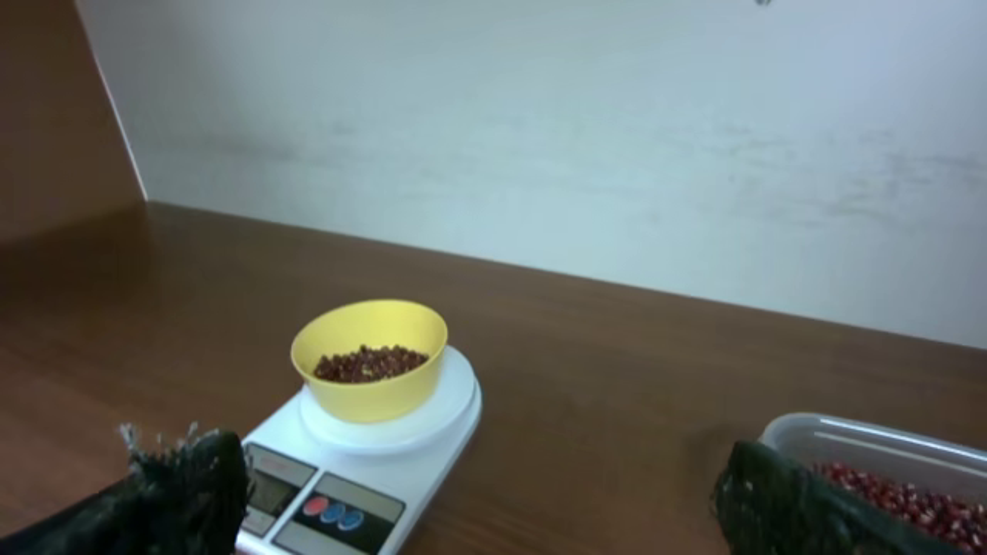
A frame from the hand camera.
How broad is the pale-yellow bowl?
roughly 114 mm
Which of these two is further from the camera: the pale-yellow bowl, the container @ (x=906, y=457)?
That would be the pale-yellow bowl.
